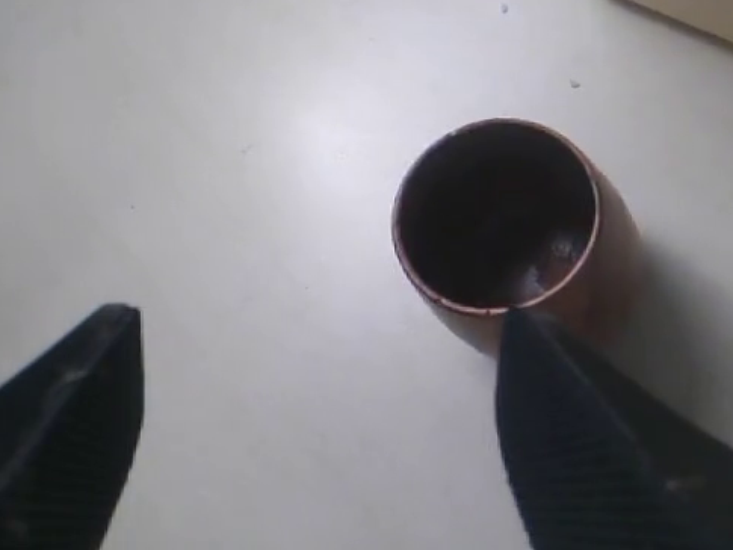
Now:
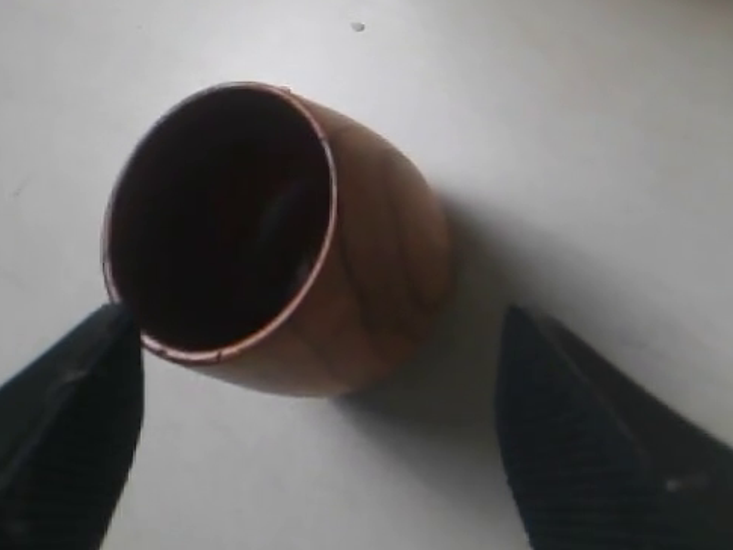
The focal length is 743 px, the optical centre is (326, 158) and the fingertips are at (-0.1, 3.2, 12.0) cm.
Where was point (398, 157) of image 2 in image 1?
[623, 203]
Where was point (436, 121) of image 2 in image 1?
[634, 178]
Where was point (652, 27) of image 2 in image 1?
out of view
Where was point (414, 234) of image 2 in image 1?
[631, 263]
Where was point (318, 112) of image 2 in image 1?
[586, 158]
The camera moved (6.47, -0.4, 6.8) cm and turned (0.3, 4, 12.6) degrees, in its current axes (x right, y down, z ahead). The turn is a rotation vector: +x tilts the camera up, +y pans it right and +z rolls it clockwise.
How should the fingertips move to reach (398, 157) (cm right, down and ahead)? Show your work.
Same point in image 1: (623, 203)
Lens distortion: small
With the camera's turn undone = (623, 203) rotated by (-0.3, -4, -12.6) degrees = (568, 147)
Parallax in x = 568 - 398 = 170 px
Pixels from centre = 568 - 326 = 242 px
Depth = (focal length * move right - pixels from centre * move ahead) / parallax = (743 * 6.47 - 242 * 6.8) / 170 = (4807.21 - 1645.6) / 170 = 3161.61 / 170 = 18.6 cm
Right of the camera = (x - centre x) * depth / focal length = (398 - 326) * 18.6 / 743 = 1.8 cm
Down from the camera = (y - centre y) * depth / focal length = (157 - 158) * 18.6 / 743 = 0.0 cm
Offset = (right, down, depth) - fingertips = (1.8, 0.0, 18.6) - (-0.1, 3.2, 12.0) = (1.9, -3.2, 6.6) cm
Between the fingers? no
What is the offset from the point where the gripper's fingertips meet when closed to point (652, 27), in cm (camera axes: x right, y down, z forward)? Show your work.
Same point in image 1: out of view, so can't triangulate
Estimated depth ≈ 21.6 cm
Right of the camera = (x - centre x) * depth / focal length = (652 - 326) * 21.6 / 743 = 9.5 cm
Down from the camera = (y - centre y) * depth / focal length = (27 - 158) * 21.6 / 743 = -3.8 cm
Offset = (right, down, depth) - fingertips = (9.5, -3.8, 21.6) - (-0.1, 3.2, 12.0) = (9.6, -7.0, 9.6) cm
Between the fingers? no
